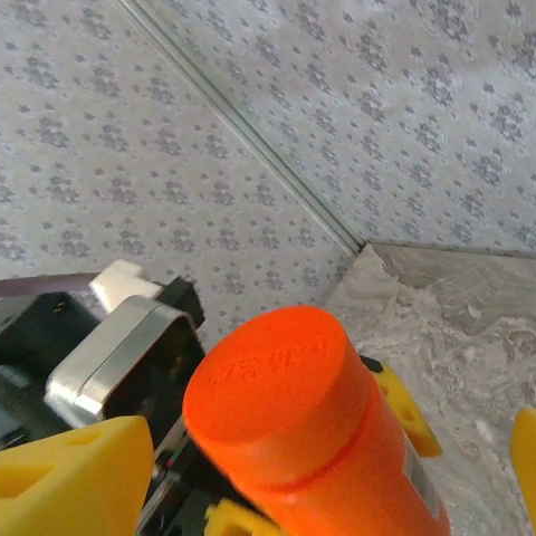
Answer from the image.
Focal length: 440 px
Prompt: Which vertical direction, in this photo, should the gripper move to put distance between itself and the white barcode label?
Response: Up

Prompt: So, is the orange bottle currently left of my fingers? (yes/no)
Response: Yes

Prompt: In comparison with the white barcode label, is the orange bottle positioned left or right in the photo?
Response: Left

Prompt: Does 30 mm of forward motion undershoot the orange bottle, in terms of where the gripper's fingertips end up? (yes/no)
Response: No

